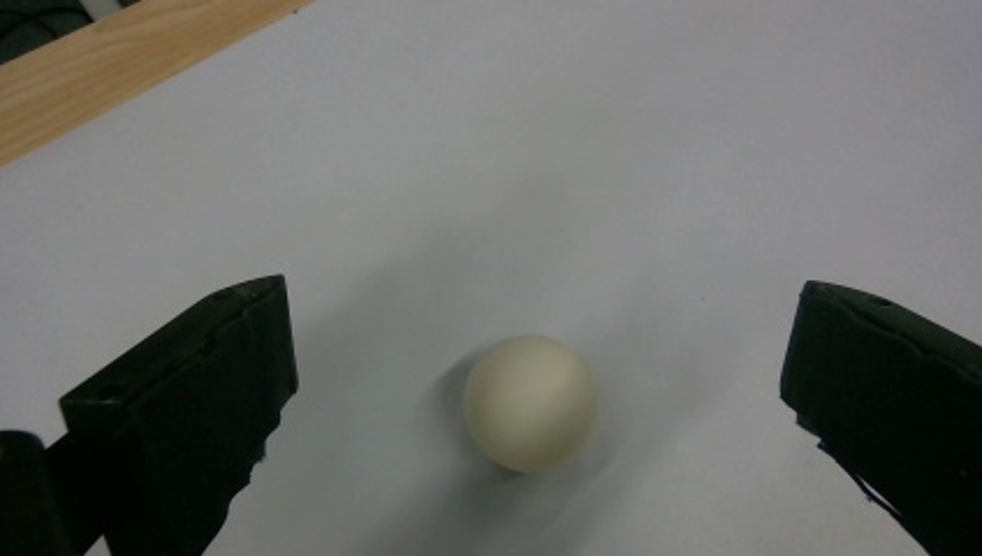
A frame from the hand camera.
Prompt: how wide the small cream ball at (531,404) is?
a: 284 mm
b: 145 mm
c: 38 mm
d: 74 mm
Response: c: 38 mm

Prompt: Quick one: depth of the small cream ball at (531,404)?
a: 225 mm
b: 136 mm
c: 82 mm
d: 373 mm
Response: b: 136 mm

